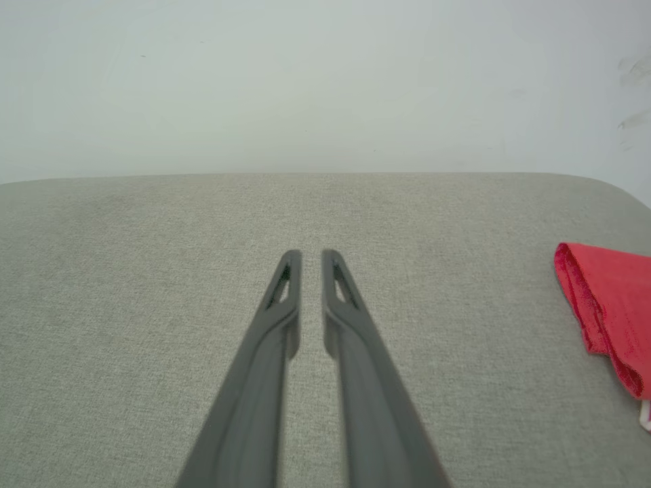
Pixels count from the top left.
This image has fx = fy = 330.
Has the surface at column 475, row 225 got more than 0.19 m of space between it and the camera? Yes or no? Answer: yes
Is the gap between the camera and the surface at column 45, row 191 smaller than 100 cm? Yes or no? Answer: yes
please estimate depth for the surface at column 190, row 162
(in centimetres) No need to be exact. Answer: 69
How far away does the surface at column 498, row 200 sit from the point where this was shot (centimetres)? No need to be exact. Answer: 42
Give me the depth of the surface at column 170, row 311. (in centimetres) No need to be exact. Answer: 28
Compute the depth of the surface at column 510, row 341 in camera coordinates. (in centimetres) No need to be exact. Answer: 26
